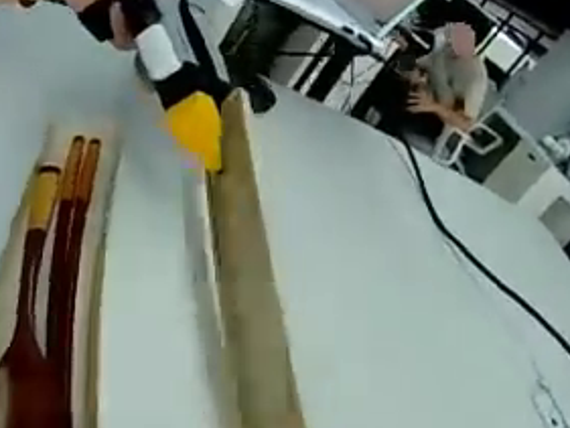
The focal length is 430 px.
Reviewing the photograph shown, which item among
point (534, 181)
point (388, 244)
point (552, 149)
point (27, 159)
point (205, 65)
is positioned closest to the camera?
point (27, 159)

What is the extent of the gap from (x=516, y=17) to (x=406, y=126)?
394.1 cm

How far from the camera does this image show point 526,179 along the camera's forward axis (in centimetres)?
283.9

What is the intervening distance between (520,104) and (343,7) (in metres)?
5.021

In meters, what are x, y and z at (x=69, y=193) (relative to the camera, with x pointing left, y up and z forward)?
(0.124, 0.013, 0.225)

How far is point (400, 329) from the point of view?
1.025 ft

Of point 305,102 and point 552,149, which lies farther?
point 552,149

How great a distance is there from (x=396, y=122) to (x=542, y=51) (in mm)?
3767

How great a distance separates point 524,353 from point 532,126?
5.030 metres

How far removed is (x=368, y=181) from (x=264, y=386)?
0.335 m

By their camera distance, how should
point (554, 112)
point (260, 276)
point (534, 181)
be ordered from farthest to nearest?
point (554, 112) > point (534, 181) > point (260, 276)

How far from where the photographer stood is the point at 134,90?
360 mm

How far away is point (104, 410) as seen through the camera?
158 millimetres

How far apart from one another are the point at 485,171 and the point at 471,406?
10.705ft

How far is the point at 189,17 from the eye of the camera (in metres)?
0.284

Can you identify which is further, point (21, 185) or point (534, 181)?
point (534, 181)

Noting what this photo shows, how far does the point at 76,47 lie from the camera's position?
1.182ft

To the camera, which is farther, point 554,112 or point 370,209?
point 554,112

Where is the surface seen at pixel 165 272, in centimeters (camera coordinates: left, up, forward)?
(6.8, -3.2, 23.5)

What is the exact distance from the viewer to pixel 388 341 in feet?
0.963

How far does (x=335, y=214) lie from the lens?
0.388 m

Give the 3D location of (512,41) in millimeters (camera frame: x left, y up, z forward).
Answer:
(-2851, 2305, 4662)

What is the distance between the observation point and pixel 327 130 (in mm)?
529
